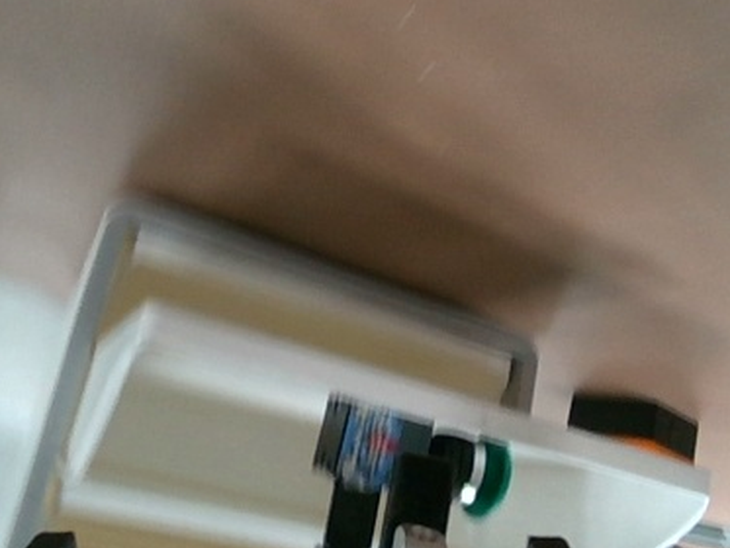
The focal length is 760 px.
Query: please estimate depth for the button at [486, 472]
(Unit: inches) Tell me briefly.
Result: About 14.2 inches.
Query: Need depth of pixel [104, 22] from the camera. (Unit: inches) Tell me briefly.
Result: Its depth is about 9.8 inches.
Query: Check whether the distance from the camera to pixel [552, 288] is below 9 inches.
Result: no
